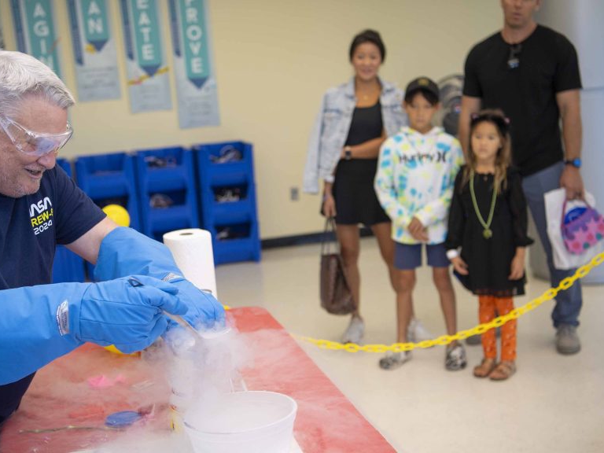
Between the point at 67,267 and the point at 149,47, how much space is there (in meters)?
1.81

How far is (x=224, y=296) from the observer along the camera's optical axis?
192 inches

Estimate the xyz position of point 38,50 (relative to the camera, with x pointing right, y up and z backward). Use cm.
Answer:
(-196, 131, -538)

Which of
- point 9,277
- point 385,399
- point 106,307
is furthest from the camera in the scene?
point 385,399

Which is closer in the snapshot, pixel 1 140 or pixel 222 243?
pixel 1 140

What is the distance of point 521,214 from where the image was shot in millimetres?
3224

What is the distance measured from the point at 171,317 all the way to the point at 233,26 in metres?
4.73

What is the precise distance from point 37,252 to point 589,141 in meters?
3.59

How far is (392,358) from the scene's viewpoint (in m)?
3.52

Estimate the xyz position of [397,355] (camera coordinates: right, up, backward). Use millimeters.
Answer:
(456, -616, -3543)

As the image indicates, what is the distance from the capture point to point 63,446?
1435mm

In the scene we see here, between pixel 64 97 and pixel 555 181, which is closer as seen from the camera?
pixel 64 97

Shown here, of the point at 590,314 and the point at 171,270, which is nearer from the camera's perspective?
the point at 171,270

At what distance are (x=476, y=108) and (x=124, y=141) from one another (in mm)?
3010

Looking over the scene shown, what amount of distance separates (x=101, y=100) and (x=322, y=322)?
2.62 metres

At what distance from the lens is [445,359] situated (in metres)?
3.53

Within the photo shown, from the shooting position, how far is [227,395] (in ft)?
4.48

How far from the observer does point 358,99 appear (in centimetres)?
375

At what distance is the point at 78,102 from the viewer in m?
5.52

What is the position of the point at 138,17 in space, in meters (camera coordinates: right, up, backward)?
(-1.24, 1.59, -5.55)

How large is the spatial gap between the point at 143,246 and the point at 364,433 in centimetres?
66

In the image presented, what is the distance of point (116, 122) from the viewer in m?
5.61

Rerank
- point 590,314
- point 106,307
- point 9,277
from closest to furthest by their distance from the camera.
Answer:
point 106,307, point 9,277, point 590,314
